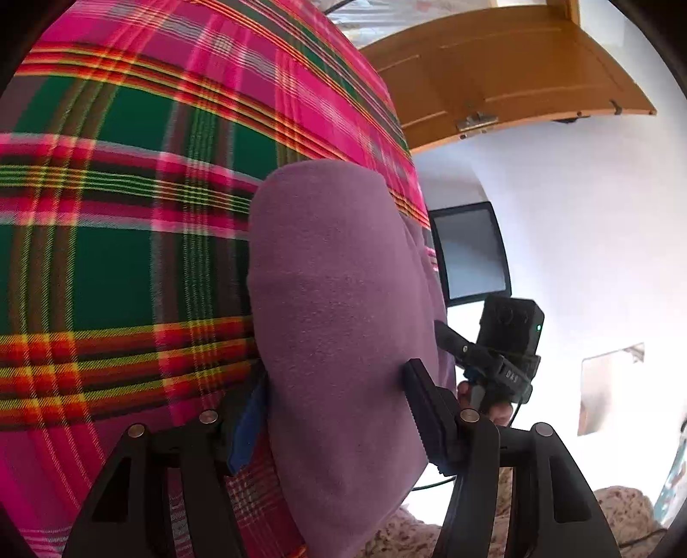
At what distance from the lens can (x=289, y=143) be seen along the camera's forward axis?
0.526 feet

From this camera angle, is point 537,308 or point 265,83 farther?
point 537,308

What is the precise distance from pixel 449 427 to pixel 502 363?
15.3cm

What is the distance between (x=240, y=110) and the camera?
124mm

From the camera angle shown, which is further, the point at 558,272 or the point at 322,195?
the point at 558,272

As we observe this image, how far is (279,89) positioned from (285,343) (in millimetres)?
191

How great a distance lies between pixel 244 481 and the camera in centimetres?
9.6

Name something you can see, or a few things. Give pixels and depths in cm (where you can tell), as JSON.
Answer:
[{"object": "tablecloth", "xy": [120, 180]}, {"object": "plain mauve-purple folded garment", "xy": [339, 309], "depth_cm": 9.9}]

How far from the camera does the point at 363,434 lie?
0.335 ft

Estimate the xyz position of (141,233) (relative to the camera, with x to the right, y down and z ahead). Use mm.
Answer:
(-77, -24, 78)

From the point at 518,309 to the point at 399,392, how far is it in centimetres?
21.6

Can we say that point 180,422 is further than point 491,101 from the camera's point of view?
No

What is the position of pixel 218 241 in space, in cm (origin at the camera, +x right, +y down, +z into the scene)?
(-5.6, -2.5, 11.0)

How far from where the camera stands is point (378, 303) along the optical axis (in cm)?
10.9

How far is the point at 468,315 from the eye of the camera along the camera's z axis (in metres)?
1.073

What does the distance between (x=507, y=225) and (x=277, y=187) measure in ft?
3.904

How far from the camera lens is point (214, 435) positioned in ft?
0.222

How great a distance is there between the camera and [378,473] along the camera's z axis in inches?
4.12
